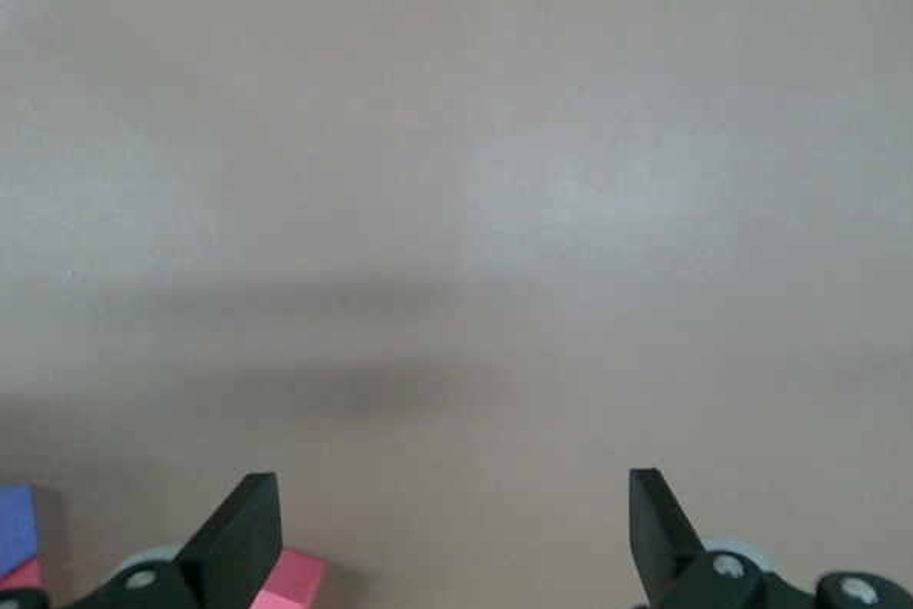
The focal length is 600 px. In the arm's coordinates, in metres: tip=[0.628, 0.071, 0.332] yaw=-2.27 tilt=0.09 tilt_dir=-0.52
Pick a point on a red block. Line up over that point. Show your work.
Red block: at (282, 605)
Spot straight below the gripper: (486, 321)
Offset right in the image ~ -0.156 m
Offset up in the image ~ -0.209 m
Image right, in the arm's axes = (cos(yaw), sin(yaw)) = (cos(-2.27), sin(-2.27)) = (-0.644, -0.765)
Image up, in the arm's axes = (-sin(yaw), cos(yaw)) = (0.765, -0.644)
Move = offset right * image right + offset up * image up = -0.156 * (-0.644, -0.765) + (-0.209) * (0.765, -0.644) = (-0.059, 0.254) m
New position = tip + move = (0.628, 0.071) + (-0.059, 0.254) = (0.569, 0.325) m
Length of the move = sqrt((-0.059)**2 + 0.254**2) = 0.261 m
Lined up before moving (within 0.02 m)? 0.261 >= 0.02, so no
